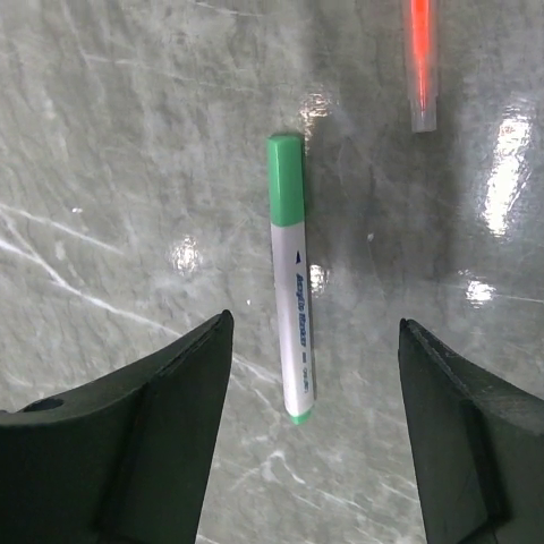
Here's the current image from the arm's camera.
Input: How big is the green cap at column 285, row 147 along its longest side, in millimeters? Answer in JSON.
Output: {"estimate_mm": 32}
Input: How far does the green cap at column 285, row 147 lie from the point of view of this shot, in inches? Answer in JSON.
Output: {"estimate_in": 6.0}
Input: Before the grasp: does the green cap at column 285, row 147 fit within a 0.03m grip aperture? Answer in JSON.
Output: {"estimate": true}
